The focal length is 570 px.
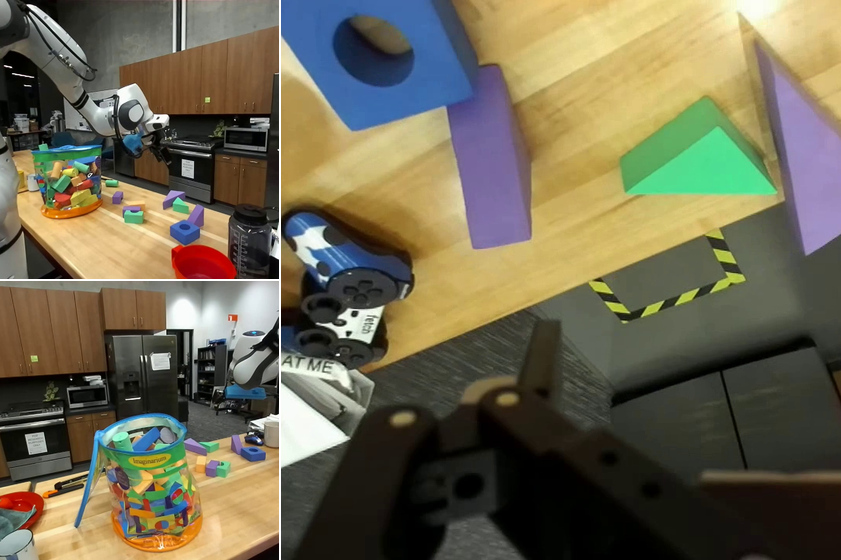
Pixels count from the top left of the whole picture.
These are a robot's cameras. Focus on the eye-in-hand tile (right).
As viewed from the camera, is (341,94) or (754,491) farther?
(341,94)

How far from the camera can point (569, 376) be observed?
242.9 cm

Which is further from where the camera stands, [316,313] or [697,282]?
[697,282]

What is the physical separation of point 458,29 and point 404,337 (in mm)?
300

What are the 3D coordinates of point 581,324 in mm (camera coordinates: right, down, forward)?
(82, 172, 2201)

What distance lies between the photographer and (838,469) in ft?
6.544

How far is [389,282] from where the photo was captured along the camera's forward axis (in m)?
0.418

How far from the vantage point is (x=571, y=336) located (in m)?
2.255

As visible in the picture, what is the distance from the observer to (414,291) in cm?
48.5

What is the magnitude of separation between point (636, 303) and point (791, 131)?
184.8cm

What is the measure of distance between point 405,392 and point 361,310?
197.1cm

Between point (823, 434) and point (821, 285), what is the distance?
1.875ft

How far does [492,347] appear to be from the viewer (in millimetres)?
2140

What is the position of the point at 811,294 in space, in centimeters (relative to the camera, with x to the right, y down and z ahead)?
(97.8, 5.9, 214.5)

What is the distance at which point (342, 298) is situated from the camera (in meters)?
0.419

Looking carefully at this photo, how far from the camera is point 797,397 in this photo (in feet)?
7.325

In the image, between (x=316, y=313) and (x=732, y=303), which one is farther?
(x=732, y=303)
